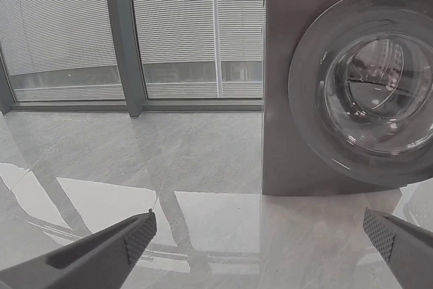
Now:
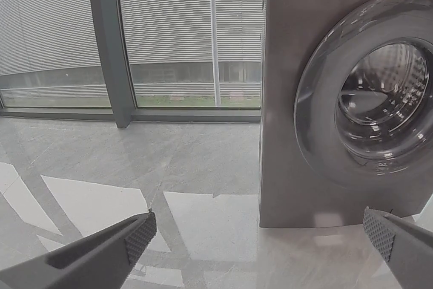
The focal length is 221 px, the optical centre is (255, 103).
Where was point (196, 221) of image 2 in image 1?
[206, 191]
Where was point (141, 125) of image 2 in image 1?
[152, 114]
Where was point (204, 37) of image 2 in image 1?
[207, 35]
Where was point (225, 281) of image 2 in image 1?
[233, 239]
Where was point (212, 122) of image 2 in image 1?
[217, 111]
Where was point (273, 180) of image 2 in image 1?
[273, 147]
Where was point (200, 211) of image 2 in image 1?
[209, 184]
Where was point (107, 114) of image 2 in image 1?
[120, 105]
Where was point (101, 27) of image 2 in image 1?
[116, 25]
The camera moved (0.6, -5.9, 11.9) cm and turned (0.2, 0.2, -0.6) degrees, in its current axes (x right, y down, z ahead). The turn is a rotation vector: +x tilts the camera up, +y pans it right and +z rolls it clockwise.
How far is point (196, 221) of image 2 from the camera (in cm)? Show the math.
In image 1: (206, 191)
Lens distortion: too large to triangulate
Estimated depth: about 67.8 cm
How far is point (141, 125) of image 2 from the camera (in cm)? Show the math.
In image 1: (152, 114)
Lens distortion: too large to triangulate
Estimated depth: about 121.2 cm
